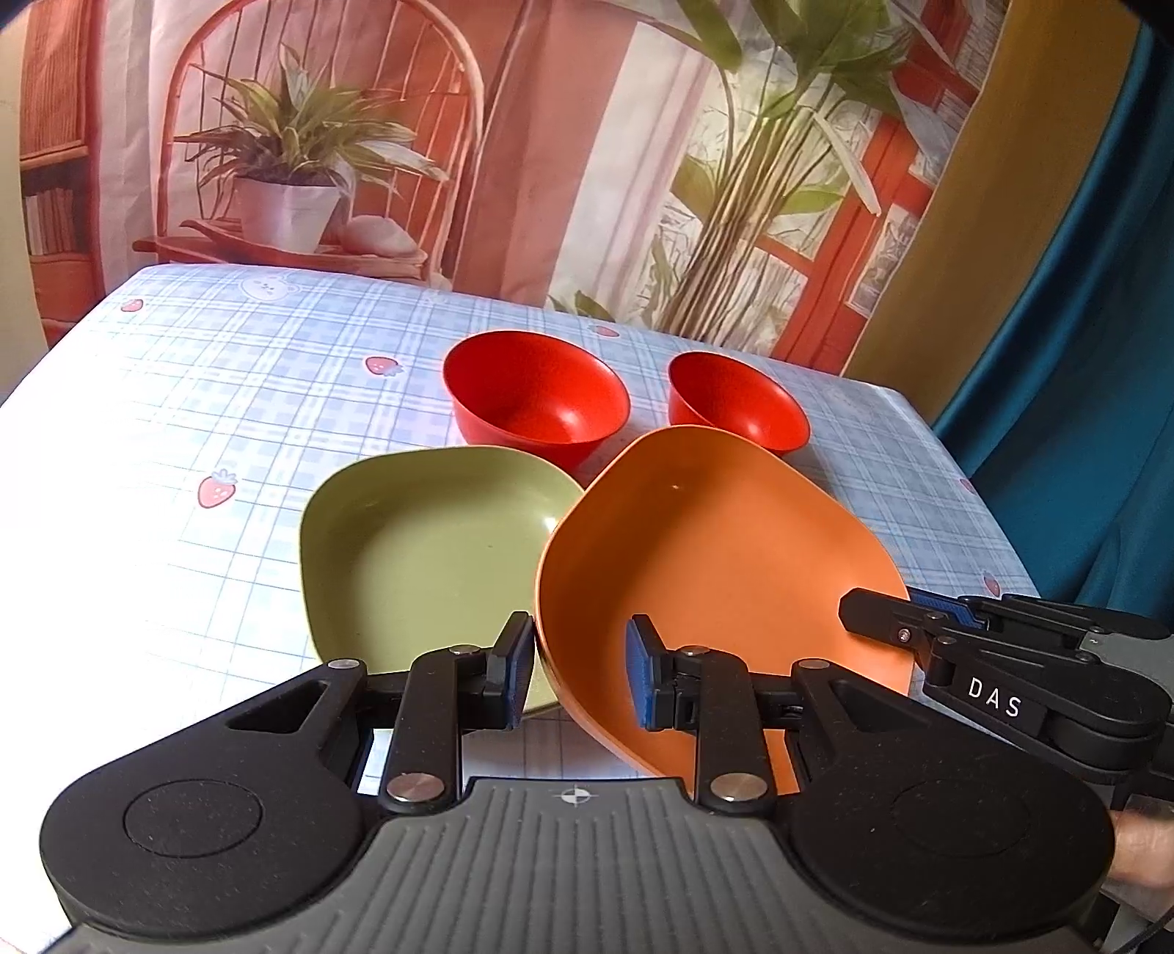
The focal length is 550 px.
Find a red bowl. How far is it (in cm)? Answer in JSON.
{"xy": [532, 392], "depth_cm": 38.5}
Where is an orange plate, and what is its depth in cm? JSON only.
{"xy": [698, 531], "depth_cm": 21.3}
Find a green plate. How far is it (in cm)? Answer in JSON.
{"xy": [422, 548], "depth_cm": 27.5}
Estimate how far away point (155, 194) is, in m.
0.469
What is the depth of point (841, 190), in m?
0.499
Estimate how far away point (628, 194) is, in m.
0.529
